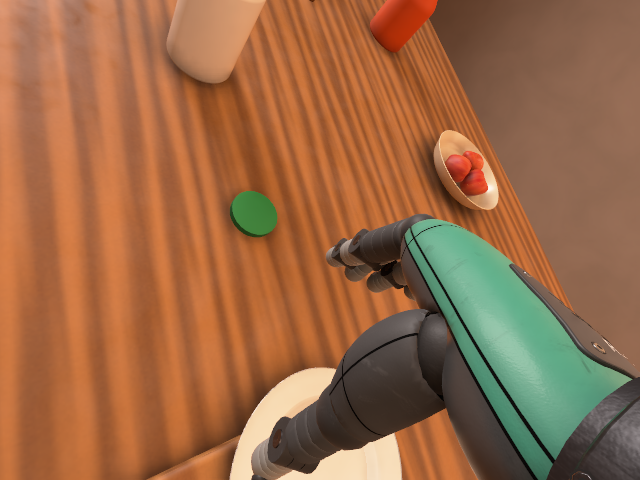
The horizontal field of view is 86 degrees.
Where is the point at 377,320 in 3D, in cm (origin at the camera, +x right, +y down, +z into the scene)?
(9.1, 12.7, 54.2)

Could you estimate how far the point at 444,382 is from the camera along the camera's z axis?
0.09 meters

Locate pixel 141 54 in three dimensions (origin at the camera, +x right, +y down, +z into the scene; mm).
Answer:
(-253, -263, 486)

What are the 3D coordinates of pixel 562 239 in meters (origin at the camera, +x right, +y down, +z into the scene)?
(1.541, -0.003, 2.177)

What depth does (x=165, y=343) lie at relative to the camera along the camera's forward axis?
363 mm

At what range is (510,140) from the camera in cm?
236.5

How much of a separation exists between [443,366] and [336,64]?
0.80 m

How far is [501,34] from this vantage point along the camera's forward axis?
2.35 metres

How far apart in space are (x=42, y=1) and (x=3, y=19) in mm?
60

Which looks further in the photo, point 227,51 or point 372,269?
point 227,51

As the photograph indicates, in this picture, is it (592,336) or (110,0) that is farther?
(110,0)

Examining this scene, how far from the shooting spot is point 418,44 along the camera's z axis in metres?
1.09

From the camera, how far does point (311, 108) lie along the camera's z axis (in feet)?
2.15

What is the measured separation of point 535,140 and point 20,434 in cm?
269.7

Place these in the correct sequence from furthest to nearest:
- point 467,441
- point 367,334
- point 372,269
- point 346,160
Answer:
1. point 346,160
2. point 372,269
3. point 367,334
4. point 467,441

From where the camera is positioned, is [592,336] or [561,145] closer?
[592,336]

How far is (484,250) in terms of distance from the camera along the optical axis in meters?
0.11

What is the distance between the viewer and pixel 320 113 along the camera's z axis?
665 millimetres

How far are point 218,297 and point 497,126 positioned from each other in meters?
2.59

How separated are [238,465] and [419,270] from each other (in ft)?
1.03

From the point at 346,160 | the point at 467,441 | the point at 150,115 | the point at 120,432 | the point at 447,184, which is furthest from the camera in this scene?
the point at 447,184

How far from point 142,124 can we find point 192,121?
6.9cm

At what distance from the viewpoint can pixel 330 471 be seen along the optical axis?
38.5cm
